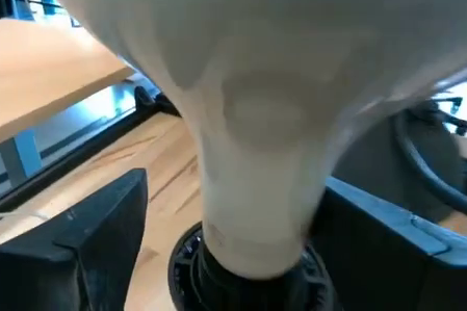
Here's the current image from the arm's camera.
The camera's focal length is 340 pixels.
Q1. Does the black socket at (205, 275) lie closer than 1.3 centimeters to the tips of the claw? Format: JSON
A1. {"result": false}

